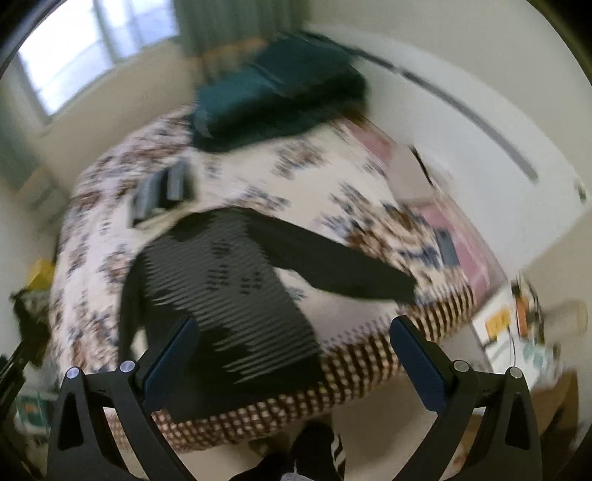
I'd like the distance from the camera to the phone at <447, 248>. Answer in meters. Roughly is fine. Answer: 0.61 meters
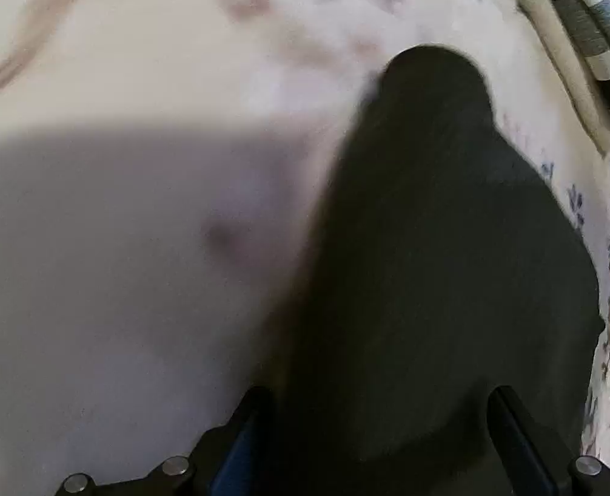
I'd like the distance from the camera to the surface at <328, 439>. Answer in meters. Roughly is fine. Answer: 0.09 meters
